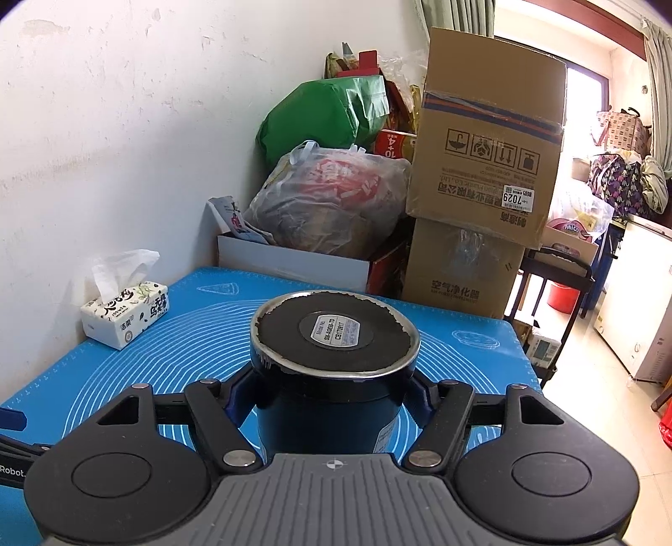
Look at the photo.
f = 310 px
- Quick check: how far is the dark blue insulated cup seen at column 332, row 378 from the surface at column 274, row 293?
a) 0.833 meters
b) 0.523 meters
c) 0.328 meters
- b
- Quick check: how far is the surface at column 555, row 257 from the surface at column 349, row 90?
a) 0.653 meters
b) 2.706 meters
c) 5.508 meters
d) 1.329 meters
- a
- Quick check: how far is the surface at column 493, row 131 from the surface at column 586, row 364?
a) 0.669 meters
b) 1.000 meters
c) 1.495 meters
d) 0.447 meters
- c
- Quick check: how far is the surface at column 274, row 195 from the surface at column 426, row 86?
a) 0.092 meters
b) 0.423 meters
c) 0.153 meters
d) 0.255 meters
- b
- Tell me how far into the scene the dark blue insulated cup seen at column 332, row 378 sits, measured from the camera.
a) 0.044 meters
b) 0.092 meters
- b
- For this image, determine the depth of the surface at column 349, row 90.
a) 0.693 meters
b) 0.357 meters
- a
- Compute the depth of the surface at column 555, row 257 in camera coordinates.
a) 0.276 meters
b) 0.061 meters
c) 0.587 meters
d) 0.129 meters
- c
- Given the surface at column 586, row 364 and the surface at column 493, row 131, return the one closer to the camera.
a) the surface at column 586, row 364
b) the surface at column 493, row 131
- b
